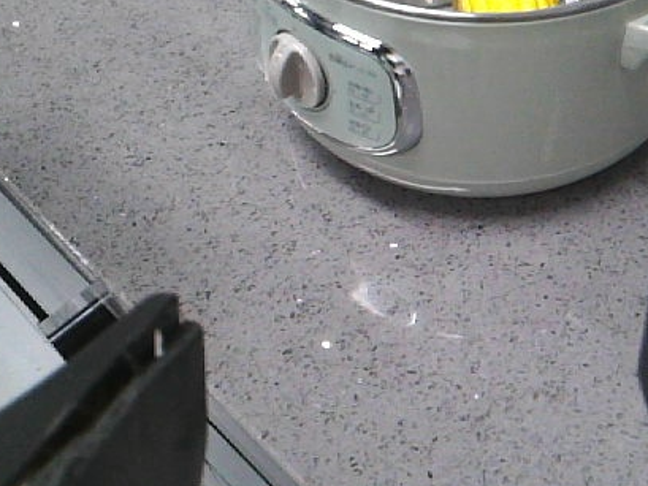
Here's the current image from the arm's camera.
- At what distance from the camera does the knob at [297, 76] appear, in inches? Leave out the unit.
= 14.7
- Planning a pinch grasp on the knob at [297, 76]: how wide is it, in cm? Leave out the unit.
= 3.6
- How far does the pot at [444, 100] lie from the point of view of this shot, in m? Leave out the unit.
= 0.347
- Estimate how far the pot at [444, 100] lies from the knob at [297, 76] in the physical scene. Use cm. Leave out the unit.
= 7.5
